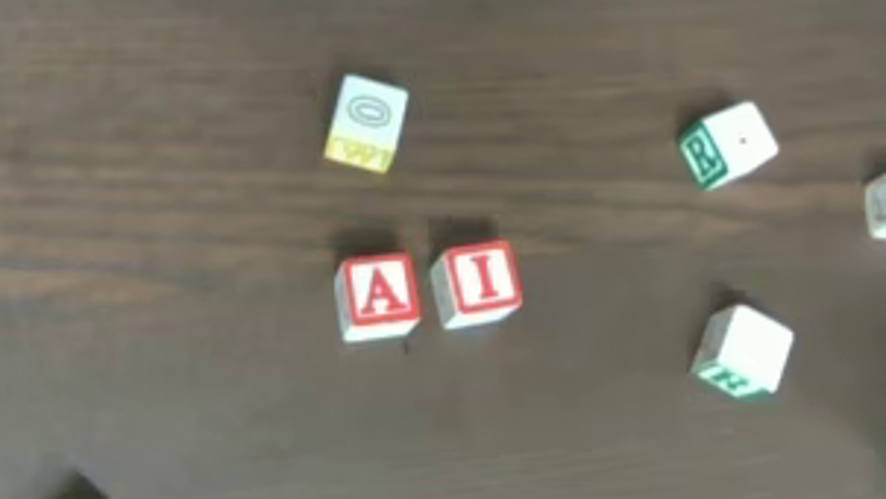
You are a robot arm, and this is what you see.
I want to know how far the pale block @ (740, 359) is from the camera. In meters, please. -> About 0.424 meters.
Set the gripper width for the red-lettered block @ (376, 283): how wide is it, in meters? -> About 0.033 meters.
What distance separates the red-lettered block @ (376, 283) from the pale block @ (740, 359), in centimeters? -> About 16.6 centimeters.
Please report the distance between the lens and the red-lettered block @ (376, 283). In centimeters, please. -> About 40.2 centimeters.
